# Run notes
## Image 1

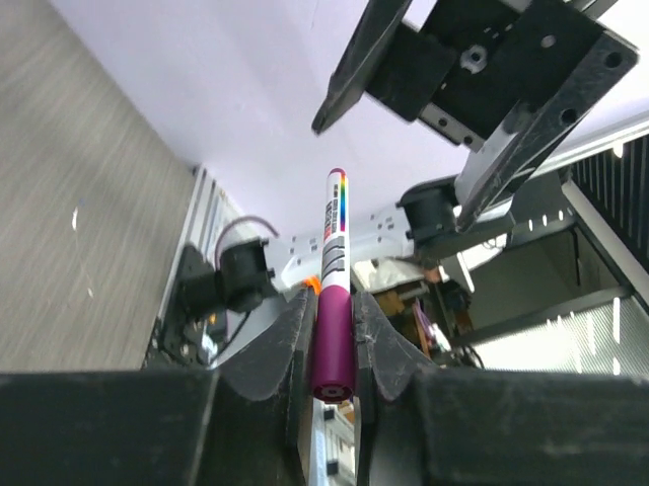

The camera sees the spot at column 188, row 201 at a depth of 30.1 inches.
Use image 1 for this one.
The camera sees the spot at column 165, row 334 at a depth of 22.4 inches.
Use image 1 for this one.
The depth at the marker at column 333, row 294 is 5.4 inches.
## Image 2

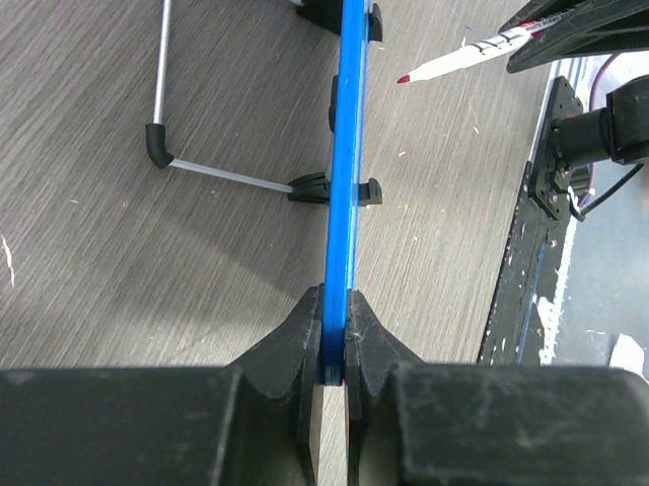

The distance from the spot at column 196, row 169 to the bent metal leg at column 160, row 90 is 2.0 inches.
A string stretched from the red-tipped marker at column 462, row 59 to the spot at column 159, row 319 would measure 8.7 inches.
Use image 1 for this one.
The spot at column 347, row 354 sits 4.5 inches from the camera.
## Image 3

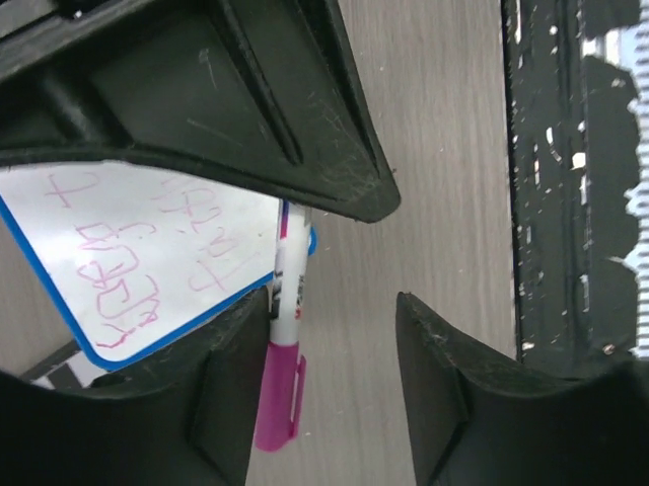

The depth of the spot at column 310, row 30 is 4.3 inches.
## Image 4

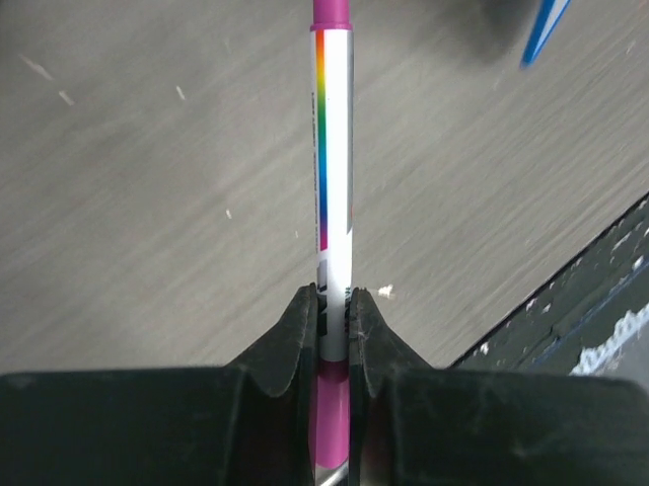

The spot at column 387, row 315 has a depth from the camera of 12.9 inches.
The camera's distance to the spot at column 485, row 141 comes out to 12.3 inches.
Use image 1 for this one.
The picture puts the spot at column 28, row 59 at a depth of 21.0 inches.
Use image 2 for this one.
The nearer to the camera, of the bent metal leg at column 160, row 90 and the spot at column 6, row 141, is the spot at column 6, row 141.
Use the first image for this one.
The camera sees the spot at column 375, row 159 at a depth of 33.9 inches.
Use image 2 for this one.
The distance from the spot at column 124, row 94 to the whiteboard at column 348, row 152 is 7.8 inches.
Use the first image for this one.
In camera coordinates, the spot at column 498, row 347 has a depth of 163.1 inches.
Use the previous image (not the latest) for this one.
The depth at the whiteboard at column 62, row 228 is 11.8 inches.
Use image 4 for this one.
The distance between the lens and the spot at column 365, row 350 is 3.5 inches.
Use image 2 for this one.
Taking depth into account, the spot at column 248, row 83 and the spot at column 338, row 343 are 9.7 inches apart.
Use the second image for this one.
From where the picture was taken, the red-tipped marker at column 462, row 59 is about 8.8 inches away.
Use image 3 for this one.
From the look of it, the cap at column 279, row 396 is 5.6 inches from the camera.
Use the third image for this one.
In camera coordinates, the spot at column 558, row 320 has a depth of 15.9 inches.
